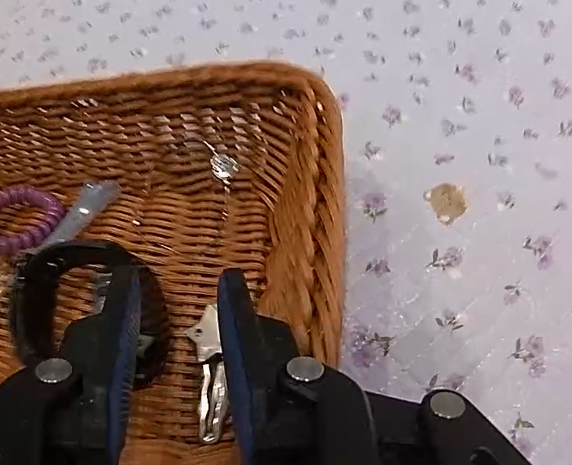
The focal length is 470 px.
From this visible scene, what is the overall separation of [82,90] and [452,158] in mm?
199

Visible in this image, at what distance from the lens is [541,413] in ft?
0.530

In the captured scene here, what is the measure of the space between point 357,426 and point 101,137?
0.203 meters

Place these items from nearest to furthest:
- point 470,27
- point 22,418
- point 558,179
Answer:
point 22,418, point 558,179, point 470,27

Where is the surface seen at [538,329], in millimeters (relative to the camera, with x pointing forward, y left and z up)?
(182, -112, -45)

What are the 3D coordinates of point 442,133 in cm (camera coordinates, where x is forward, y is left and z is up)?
(25.6, -9.2, 5.3)

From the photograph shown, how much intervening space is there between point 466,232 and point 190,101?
14.7 cm

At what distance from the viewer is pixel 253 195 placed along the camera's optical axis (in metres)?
0.229

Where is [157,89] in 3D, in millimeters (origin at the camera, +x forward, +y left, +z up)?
(210, 60, 68)

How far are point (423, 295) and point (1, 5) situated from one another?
0.545 metres

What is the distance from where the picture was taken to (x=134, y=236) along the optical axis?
0.220m

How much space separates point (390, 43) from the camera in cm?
32.2

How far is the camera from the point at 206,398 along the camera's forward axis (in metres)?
0.171

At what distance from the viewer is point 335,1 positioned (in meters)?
0.363

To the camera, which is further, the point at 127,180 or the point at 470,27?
the point at 470,27

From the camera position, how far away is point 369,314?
7.77 inches

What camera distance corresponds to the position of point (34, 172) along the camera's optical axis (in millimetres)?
242

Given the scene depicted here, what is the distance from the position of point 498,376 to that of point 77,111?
0.772 ft

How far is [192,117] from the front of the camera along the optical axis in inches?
8.51

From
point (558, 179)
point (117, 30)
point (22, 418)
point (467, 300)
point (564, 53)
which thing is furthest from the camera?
point (117, 30)

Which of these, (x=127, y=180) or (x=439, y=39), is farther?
(x=439, y=39)

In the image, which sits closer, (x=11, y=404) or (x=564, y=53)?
(x=11, y=404)

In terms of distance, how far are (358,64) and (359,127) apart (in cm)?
6.9
